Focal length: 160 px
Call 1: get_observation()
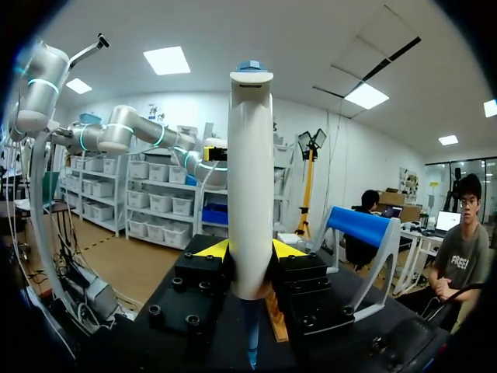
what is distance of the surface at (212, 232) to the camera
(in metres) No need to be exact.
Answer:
Maybe 2.3 m.
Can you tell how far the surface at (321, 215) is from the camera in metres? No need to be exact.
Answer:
Roughly 2.7 m from the viewpoint.
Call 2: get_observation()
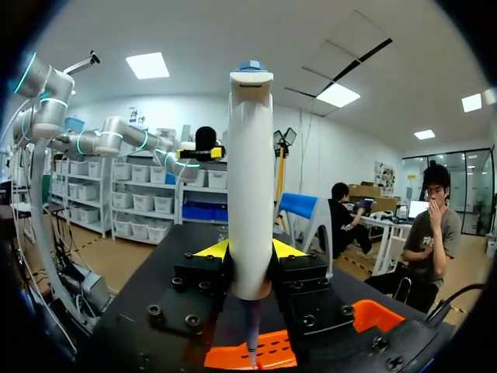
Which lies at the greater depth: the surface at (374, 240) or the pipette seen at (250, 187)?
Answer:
The surface at (374, 240).
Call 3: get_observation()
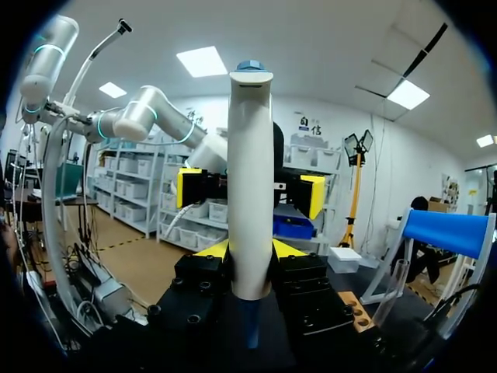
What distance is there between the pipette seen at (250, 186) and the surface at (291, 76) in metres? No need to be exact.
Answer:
Approximately 2.4 m.
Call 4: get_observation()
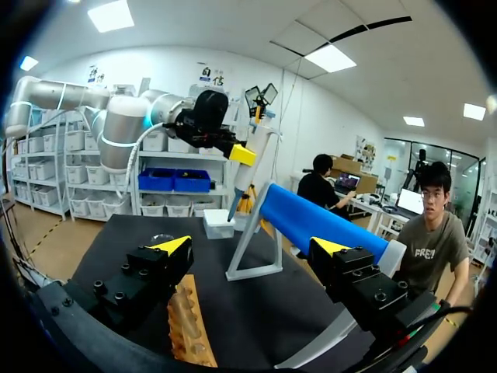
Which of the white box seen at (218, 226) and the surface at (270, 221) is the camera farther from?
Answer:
The white box seen at (218, 226) is more distant.
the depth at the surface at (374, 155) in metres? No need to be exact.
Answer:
3.9 m or so.
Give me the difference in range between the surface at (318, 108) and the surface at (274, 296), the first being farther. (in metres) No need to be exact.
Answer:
By about 2.5 m.
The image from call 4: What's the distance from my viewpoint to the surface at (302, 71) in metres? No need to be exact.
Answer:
About 2.4 m.
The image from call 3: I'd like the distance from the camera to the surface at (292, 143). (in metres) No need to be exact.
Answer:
Around 2.4 m.
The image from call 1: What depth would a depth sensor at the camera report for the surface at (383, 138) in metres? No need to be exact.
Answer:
It's 2.9 m away.
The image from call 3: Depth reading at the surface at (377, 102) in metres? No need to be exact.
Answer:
Estimated at 1.8 m.
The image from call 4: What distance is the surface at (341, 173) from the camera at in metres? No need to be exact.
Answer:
Looks like 2.0 m.
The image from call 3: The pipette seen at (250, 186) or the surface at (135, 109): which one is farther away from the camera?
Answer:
The surface at (135, 109) is further.
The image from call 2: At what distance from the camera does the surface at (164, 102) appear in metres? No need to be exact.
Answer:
The surface at (164, 102) sits about 2.5 m away.
